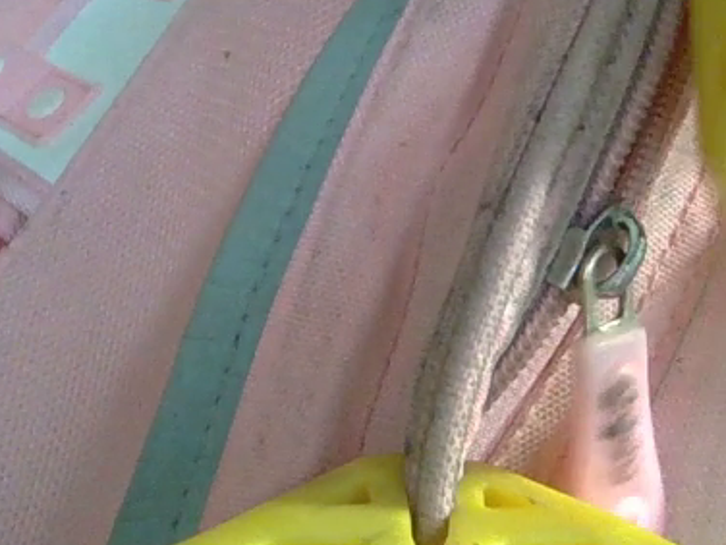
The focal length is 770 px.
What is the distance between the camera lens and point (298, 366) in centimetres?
11.3

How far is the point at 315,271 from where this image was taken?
11.7 centimetres

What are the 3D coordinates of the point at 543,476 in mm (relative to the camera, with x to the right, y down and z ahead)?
(22, 24, 92)

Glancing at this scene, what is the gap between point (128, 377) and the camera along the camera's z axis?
14.0 centimetres

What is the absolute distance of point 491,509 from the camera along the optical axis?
0.078 m

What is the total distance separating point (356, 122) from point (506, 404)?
56mm

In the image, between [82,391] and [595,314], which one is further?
[82,391]

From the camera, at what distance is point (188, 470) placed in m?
0.119

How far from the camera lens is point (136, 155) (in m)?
0.159

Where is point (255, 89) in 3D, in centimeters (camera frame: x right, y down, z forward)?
(-2.1, -3.5, 14.7)

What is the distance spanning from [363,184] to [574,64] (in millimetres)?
41

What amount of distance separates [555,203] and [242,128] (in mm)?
78

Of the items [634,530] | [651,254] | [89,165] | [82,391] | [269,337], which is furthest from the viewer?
[89,165]

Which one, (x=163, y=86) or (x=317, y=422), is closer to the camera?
(x=317, y=422)

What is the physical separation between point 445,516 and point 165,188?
0.320 ft

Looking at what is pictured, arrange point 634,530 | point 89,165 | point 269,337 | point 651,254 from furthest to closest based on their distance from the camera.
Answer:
point 89,165
point 269,337
point 651,254
point 634,530

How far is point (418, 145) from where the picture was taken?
0.114 meters

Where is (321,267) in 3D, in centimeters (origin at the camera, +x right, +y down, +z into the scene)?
(-0.6, -0.1, 11.7)

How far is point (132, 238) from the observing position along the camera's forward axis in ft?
0.497

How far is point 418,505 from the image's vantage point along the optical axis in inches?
3.10

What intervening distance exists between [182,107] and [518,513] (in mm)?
112

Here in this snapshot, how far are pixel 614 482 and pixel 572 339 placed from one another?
0.018 m

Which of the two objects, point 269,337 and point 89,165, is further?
point 89,165
